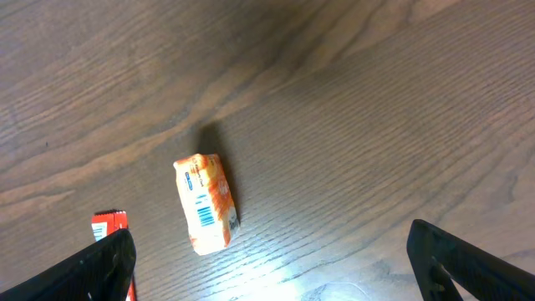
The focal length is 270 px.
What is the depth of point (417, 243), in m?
0.09
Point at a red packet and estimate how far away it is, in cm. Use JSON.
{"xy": [110, 221], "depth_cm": 26.6}
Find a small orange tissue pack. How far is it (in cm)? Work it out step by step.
Pixel: (206, 201)
Edge pixels: (195, 155), (219, 250)
Size in the image = √((219 - 195)² + (250 - 155)²) = 98 px
Physical size ≈ 7.4 cm
Depth = focal length × physical size / size in the image = 270 × 7.4 / 98 = 20.4 cm
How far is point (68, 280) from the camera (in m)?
0.07
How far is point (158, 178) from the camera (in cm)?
26.3
